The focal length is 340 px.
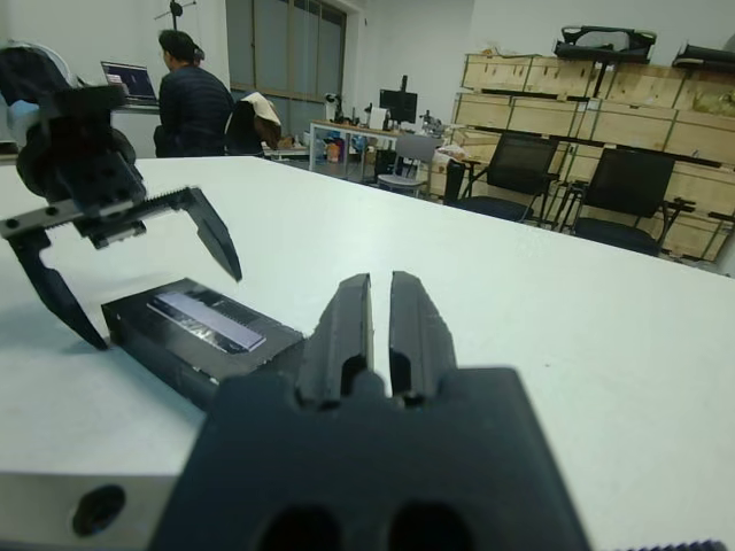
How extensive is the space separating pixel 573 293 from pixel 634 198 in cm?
233.1

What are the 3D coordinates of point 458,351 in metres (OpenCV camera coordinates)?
(0.058, 0.042, 0.250)

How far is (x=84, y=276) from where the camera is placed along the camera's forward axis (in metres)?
0.28

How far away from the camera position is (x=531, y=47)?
2.73m

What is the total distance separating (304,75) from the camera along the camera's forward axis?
464.6 centimetres

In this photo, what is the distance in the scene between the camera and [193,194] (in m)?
0.24

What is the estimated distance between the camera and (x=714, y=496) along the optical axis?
0.546 feet

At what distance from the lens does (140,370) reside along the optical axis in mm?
194

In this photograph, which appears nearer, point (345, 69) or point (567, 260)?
point (567, 260)

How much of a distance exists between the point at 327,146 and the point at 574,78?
8.905 feet

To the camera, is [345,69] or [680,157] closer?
[680,157]

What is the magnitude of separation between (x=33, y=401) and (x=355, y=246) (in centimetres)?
30.9

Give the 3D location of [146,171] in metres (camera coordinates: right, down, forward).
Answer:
(-0.421, -0.222, 0.613)

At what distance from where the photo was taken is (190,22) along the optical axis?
3233mm

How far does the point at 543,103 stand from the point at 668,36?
0.85 meters

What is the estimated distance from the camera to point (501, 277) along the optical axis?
386 mm

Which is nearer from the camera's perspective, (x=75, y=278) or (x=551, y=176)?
(x=75, y=278)

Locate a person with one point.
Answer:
(190, 105)
